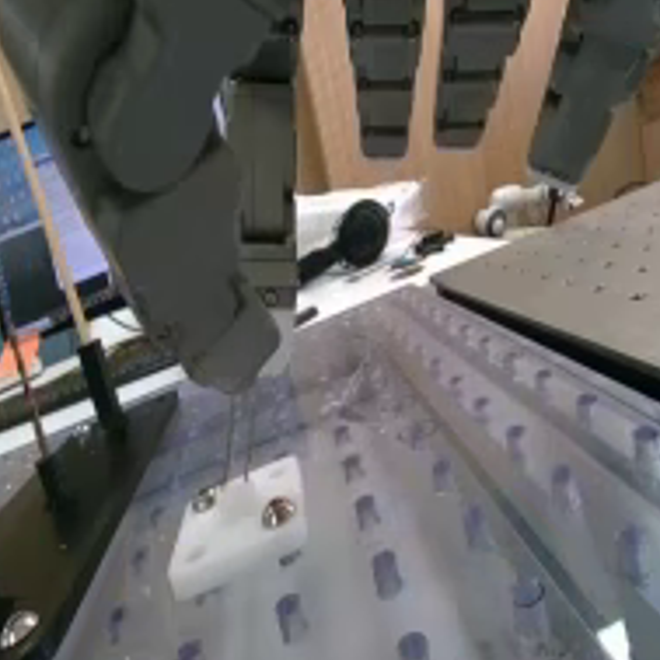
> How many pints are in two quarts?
Four pints
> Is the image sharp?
No, it looks soft and somewhat blurry, with little fine detail.
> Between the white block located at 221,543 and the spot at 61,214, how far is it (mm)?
1017
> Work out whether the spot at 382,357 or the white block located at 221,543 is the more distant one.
spot at 382,357
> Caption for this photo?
A dark robotic gripper hangs over a clear perforated plate in a cluttered workspace.
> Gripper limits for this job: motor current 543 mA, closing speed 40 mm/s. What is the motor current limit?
543 mA
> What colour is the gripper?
It is dark grey.
